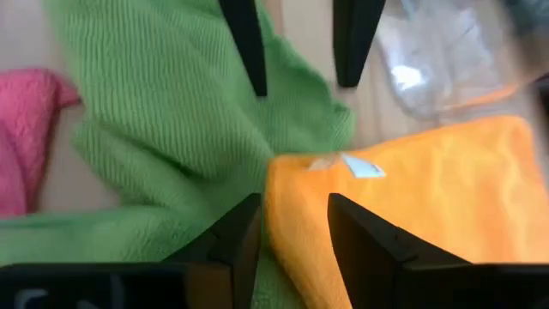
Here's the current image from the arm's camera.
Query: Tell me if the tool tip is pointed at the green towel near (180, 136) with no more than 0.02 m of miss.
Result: no
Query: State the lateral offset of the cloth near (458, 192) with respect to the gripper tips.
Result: right: 0.135 m
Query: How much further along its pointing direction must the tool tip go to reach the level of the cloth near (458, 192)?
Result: 0.097 m
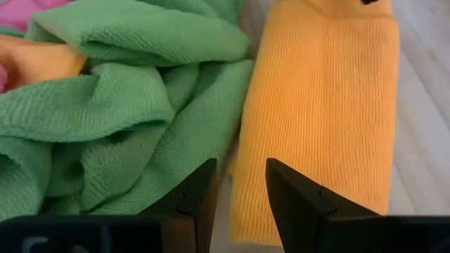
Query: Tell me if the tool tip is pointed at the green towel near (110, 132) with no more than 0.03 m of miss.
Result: no
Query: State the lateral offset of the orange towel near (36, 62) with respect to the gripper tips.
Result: left: 0.110 m
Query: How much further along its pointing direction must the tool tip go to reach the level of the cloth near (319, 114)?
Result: 0.053 m
